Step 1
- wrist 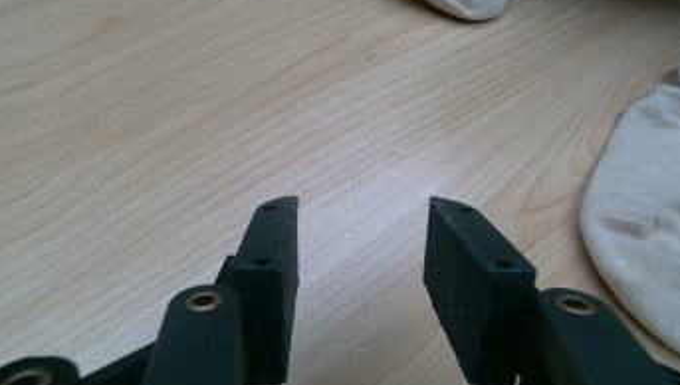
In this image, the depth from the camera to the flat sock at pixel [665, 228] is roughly 6 inches.
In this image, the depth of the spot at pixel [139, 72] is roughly 8 inches.
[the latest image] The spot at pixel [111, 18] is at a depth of 9 inches.
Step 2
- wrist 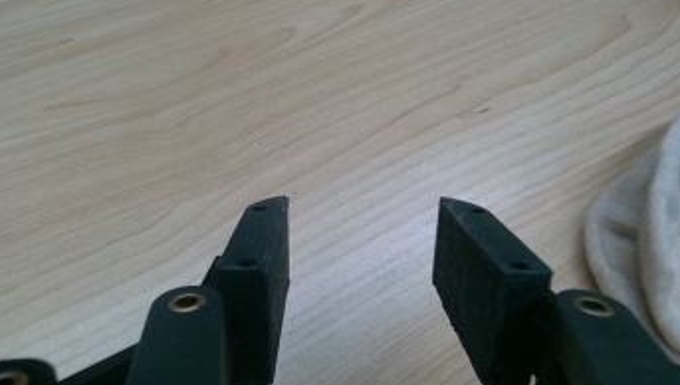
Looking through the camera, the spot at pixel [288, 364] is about 6 inches away.
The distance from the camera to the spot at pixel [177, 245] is 7 inches.
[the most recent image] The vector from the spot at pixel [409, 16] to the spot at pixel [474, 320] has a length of 9 inches.
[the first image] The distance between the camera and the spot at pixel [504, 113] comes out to 8 inches.
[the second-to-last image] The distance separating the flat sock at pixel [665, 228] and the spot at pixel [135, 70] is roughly 9 inches.
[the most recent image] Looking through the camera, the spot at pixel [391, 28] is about 10 inches away.
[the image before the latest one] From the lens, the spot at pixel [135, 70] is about 8 inches away.
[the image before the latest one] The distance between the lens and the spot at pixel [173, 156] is 7 inches.
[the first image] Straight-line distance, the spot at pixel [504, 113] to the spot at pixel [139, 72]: 7 inches.
